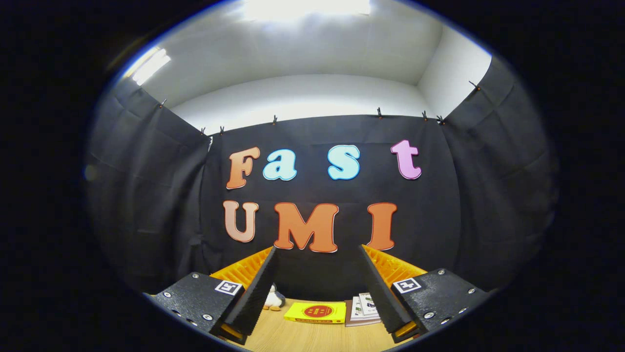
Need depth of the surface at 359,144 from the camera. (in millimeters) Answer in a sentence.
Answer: The range from the camera to the surface at 359,144 is 951 millimeters.
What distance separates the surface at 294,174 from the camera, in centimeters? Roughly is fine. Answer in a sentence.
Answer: The estimated depth of the surface at 294,174 from the camera is 95 centimeters.
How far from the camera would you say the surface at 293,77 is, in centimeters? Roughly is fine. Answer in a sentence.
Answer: The camera sees the surface at 293,77 at a depth of 216 centimeters.
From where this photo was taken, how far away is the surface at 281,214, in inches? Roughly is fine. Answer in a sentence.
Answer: The surface at 281,214 lies at roughly 34 inches from the camera.
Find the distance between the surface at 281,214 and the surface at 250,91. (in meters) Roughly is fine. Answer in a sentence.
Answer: Between the surface at 281,214 and the surface at 250,91, the distance is 2.49 meters.
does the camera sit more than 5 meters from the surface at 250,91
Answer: nope
